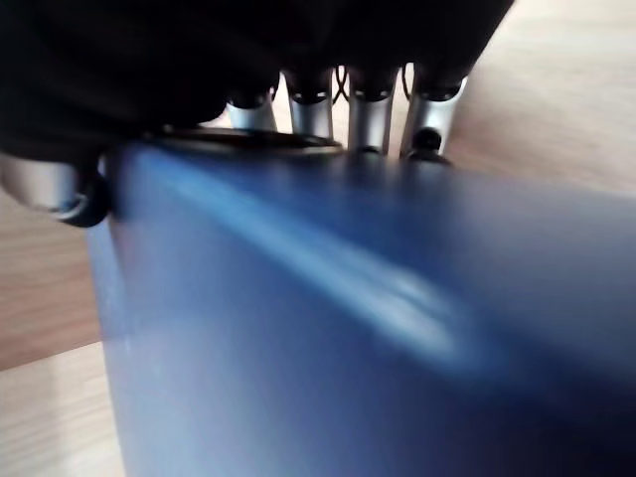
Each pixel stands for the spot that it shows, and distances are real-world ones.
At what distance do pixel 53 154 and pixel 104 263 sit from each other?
0.048 m

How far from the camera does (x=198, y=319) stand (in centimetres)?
6.1

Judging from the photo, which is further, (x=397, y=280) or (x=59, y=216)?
(x=59, y=216)

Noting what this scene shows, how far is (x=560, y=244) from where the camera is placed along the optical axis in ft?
0.171

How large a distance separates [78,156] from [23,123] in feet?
0.040

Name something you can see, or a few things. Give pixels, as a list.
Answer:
- blue folder (349,329)

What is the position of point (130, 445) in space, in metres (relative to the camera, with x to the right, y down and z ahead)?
(-0.067, 0.075, 0.123)

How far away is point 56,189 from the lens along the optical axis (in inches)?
2.98

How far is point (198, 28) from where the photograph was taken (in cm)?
5.7

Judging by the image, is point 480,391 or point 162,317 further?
point 162,317

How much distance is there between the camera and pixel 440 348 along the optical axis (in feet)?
0.110

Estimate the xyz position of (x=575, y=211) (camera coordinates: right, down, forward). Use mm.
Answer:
(64, -10, 74)

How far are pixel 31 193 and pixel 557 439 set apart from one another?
0.341ft

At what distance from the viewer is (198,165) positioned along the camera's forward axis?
59mm

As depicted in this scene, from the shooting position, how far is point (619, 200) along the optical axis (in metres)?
0.102

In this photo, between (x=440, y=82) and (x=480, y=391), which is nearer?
(x=480, y=391)

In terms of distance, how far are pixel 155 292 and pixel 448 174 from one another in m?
0.085

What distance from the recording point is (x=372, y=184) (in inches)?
2.57
